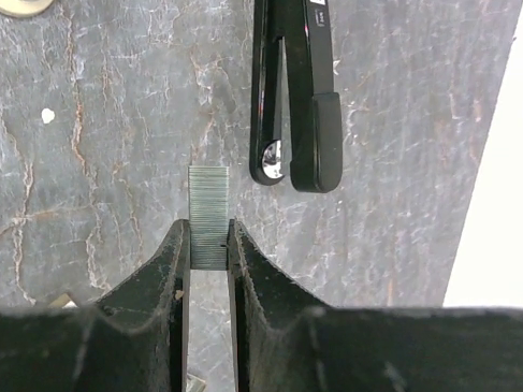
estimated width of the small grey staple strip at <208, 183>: 0.012 metres
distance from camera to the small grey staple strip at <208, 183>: 0.130 metres
